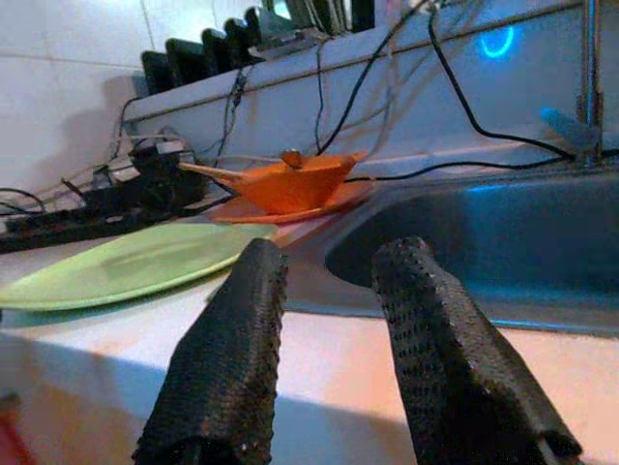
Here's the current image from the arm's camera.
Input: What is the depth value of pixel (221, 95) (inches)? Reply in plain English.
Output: The z-distance from the camera to pixel (221, 95) is 29.6 inches.
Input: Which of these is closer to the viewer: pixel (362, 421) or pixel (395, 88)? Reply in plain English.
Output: The nearer to the camera, of pixel (362, 421) and pixel (395, 88), is pixel (362, 421).
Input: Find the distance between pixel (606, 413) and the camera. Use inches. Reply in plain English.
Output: The depth of pixel (606, 413) is 4.8 inches.
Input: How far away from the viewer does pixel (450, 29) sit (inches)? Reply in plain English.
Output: The camera's distance to pixel (450, 29) comes out to 20.6 inches.
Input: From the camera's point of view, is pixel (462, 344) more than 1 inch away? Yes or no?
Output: yes
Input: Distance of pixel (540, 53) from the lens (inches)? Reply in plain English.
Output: The camera sees pixel (540, 53) at a depth of 19.5 inches.
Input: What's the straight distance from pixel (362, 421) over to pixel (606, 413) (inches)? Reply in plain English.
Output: A straight line from pixel (362, 421) to pixel (606, 413) would be 3.1 inches long.
